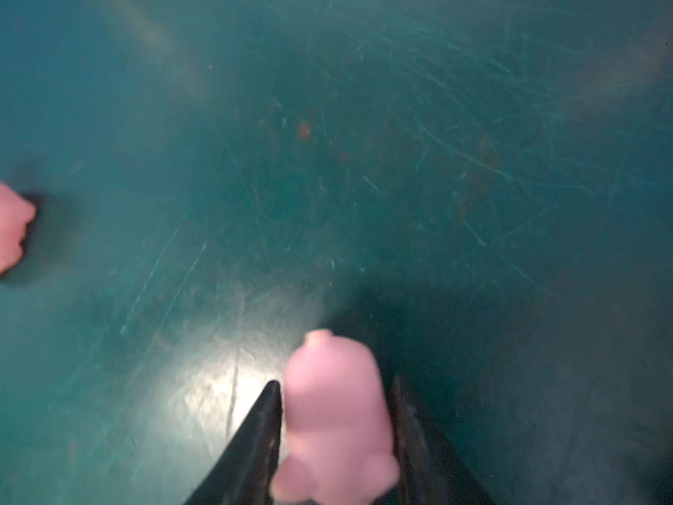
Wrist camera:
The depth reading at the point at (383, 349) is 0.102 m.
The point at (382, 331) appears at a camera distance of 0.102 m.
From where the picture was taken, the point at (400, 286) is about 0.102 m away.
